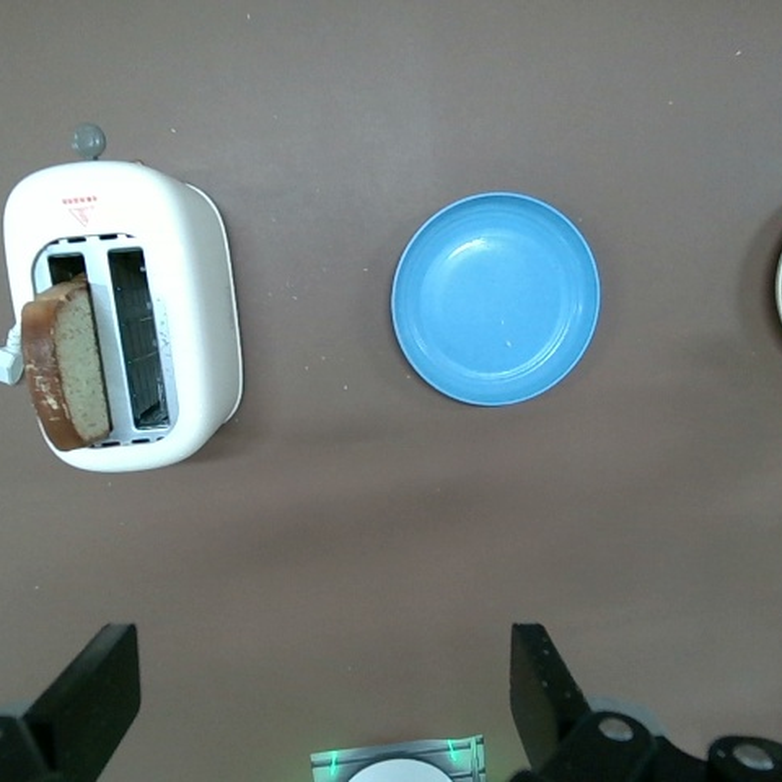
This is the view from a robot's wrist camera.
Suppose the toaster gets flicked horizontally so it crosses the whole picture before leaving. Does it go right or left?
Right.
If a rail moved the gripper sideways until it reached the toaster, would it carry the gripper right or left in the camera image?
Left.
